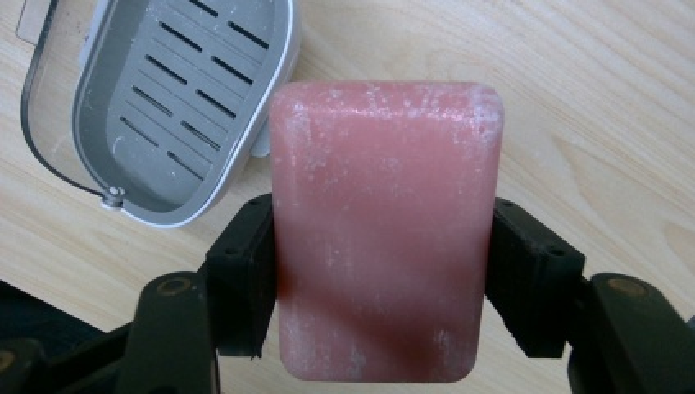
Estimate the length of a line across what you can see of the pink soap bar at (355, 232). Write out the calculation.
Real size ≈ 4.9 cm
Opposite edges: (276, 232), (489, 232)
Apparent size = 489 − 276 = 213 px
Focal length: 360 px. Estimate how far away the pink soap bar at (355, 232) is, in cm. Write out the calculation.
Depth = focal length × real size / apparent size = 360 × 4.9 / 213 = 8.3 cm
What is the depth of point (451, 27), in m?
0.182
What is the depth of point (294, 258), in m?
0.083
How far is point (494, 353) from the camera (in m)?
0.235
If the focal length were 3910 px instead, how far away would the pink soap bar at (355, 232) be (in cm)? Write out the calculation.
Depth = focal length × real size / apparent size = 3910 × 4.9 / 213 = 89.9 cm
